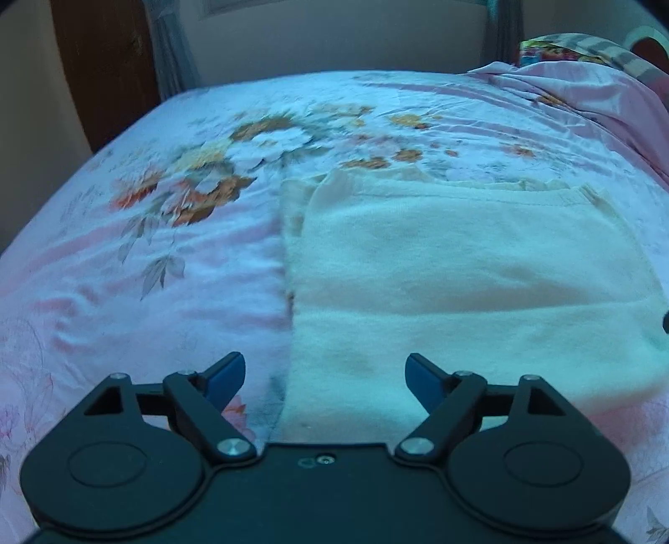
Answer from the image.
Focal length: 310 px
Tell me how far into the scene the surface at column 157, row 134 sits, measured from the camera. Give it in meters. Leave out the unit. 0.628
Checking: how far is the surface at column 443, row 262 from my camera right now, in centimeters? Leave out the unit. 23.8
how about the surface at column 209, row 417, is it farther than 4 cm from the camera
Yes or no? Yes
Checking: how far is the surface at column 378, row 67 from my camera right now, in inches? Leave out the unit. 55.4
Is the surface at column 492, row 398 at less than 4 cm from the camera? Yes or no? No
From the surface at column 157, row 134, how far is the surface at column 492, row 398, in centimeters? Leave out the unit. 83.0
